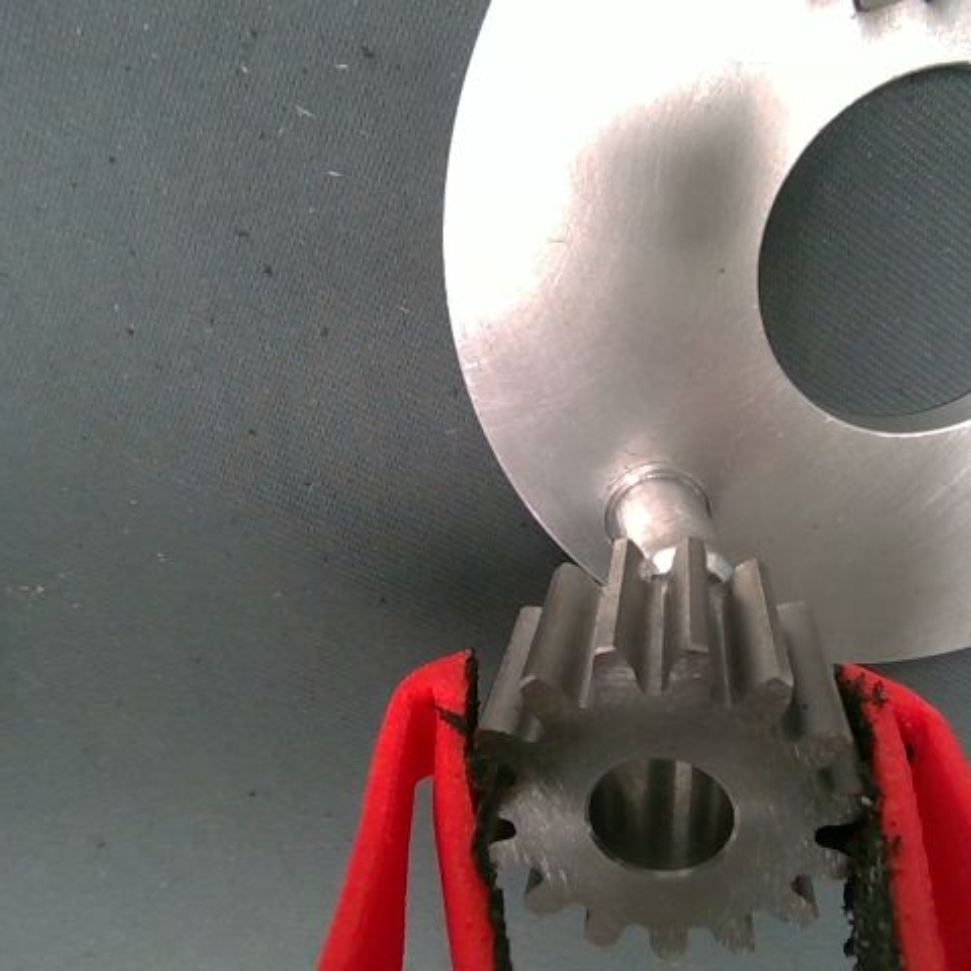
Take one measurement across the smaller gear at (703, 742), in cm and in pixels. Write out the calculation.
Real size ≈ 3.4 cm
Endpoints: (500, 765), (846, 726)
Size in pixels = √((846 − 500)² + (765 − 726)²) = 348 px
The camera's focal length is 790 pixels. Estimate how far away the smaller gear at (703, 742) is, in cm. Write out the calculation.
Distance = focal length × real size ÷ size in pixels = 790 × 3.4 ÷ 348 = 7.7 cm
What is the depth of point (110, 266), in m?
0.11
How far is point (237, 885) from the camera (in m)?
0.17
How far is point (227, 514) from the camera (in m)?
0.13
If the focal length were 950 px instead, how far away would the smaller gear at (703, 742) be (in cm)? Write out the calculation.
Distance = focal length × real size ÷ size in pixels = 950 × 3.4 ÷ 348 = 9.3 cm
